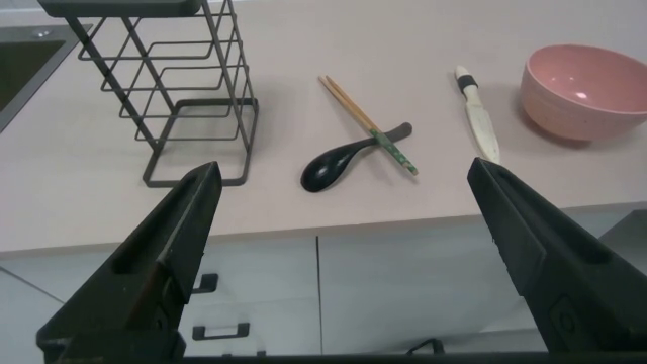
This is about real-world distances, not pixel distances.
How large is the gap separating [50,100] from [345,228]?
48.1cm

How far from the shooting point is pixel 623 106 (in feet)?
1.366

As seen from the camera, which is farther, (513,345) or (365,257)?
(513,345)

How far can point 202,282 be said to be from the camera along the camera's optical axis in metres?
0.439

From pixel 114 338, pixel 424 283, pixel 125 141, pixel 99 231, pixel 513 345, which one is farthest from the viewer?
pixel 513 345

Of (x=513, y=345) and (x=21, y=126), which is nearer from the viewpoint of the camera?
(x=21, y=126)

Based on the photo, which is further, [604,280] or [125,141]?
[125,141]

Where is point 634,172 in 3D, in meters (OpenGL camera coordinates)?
(0.381, 0.020, -0.395)

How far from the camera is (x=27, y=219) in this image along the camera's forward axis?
34.3cm

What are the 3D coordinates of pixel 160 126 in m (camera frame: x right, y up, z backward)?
(-0.214, 0.082, -0.433)

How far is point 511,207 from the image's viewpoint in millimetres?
99

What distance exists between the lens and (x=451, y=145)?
421 millimetres

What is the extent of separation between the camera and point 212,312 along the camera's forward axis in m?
0.565

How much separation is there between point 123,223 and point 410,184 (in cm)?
31.2

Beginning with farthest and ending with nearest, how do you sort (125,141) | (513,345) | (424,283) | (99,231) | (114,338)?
(513,345)
(424,283)
(125,141)
(99,231)
(114,338)

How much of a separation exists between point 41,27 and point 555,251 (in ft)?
2.921

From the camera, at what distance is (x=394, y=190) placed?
370mm

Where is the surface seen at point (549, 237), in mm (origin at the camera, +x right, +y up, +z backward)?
(60, -13, -85)

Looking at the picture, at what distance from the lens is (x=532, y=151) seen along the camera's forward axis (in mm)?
416

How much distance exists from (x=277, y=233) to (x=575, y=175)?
0.359 metres

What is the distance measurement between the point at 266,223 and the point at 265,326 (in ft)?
1.296

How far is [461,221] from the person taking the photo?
353 mm

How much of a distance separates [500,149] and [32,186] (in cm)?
56.4
